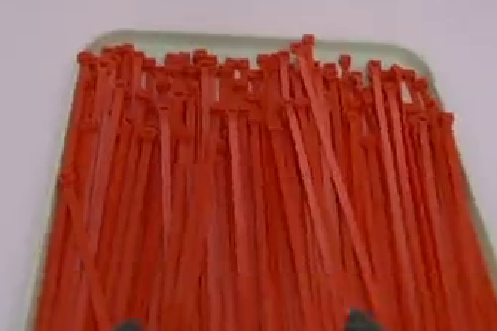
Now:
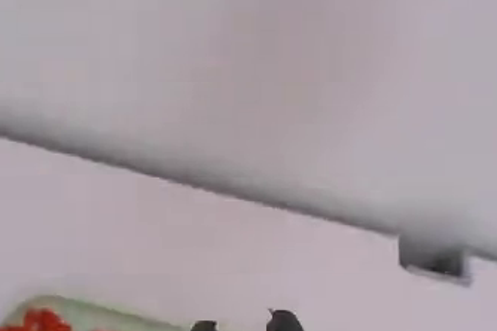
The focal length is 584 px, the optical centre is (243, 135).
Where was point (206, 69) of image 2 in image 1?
out of view
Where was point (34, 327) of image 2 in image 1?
[112, 55]
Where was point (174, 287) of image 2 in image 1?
[227, 20]
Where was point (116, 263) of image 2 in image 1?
[169, 11]
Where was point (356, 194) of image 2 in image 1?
out of view
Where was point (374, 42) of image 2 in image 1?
out of view
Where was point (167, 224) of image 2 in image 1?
out of view
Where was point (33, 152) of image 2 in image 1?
out of view
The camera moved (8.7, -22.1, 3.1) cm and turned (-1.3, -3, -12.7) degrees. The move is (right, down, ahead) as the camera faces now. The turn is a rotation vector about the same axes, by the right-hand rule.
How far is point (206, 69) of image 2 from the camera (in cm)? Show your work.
Match in image 1: out of view, so can't triangulate
Estimated depth ≈ 43.1 cm
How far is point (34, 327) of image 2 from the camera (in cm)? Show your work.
Match in image 1: (112, 55)
Lens distortion: small
Without the rotation = (112, 55) rotated by (1.3, 3, 12.7) degrees = (165, 19)
Parallax in y = 19 − 327 = -308 px
Pixels from centre = 19 − 135 = -116 px
Depth = (focal length × move down − pixels from centre × move ahead) / parallax = (584 × (-22.1) − (-116) × 3.1) / (-308) = (-12906.4 − (-359.6)) / (-308) = -12546.8 / (-308) = 40.7 cm
